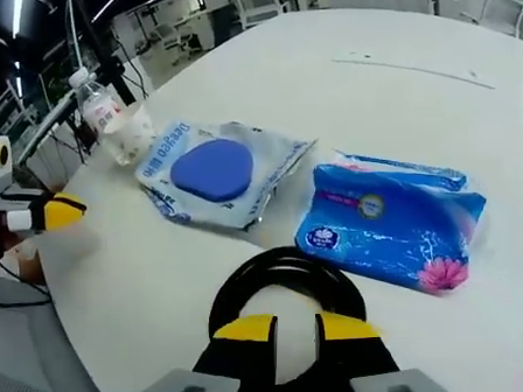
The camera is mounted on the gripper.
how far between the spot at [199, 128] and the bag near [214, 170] 96 millimeters
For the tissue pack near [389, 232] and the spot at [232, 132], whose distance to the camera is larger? The spot at [232, 132]
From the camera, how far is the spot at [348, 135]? 247 millimeters
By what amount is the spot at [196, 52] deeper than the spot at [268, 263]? 3675 millimeters
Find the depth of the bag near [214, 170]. 258 millimeters
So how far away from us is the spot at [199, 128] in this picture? 320 millimeters
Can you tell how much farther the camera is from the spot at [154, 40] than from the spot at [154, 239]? 3597 millimeters
